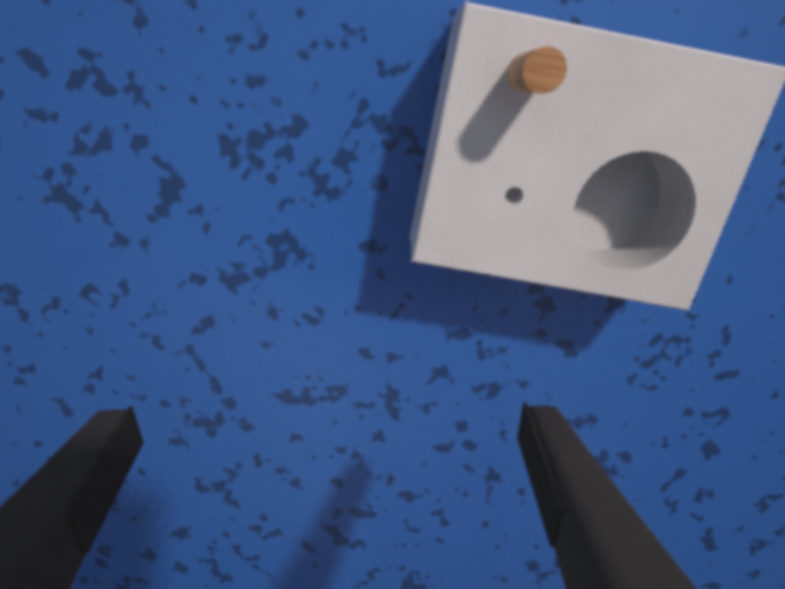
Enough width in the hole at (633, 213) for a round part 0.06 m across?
No.
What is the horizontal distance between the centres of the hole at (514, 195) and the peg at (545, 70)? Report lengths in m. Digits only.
0.03
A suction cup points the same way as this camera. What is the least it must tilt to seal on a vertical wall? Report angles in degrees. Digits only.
69
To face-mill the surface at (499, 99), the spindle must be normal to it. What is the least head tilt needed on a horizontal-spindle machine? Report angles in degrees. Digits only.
90
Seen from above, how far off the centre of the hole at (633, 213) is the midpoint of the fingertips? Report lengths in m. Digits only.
0.08
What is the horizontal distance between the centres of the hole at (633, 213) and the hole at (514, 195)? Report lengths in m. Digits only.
0.03
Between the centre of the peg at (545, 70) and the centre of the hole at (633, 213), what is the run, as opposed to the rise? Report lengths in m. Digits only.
0.04
